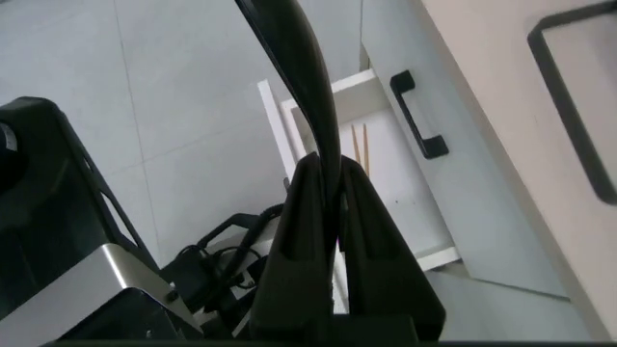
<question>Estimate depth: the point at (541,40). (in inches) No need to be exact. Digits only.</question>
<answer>7</answer>
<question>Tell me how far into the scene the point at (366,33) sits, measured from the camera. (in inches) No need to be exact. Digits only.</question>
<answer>18</answer>
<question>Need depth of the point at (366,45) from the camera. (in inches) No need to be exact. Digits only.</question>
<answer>18</answer>
